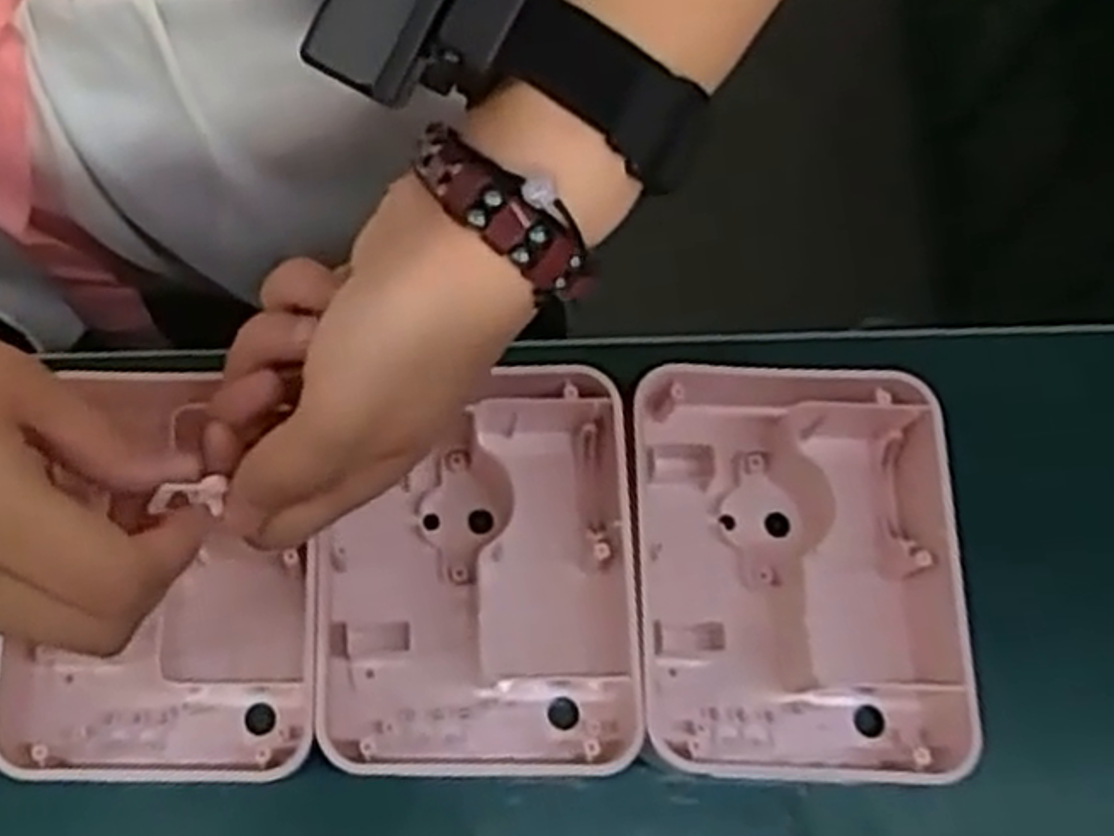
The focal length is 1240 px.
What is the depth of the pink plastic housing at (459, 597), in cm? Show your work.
Endpoints: (498, 369), (498, 777)
True size: about 13.5 cm
Apparent size = 777 - 369 = 408 px
Depth = focal length * true size / apparent size = 1240 * 13.5 / 408 = 41.0 cm
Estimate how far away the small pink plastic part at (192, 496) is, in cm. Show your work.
Endpoints: (148, 500), (225, 501)
True size: about 2.0 cm
Apparent size = sqrt((225 - 148)^2 + (501 - 500)^2) = 77 px
Depth = focal length * true size / apparent size = 1240 * 2.0 / 77 = 32.2 cm
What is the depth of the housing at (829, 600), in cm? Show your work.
Endpoints: (806, 370), (806, 782)
True size: about 13.6 cm
Apparent size = 782 - 370 = 412 px
Depth = focal length * true size / apparent size = 1240 * 13.6 / 412 = 40.9 cm
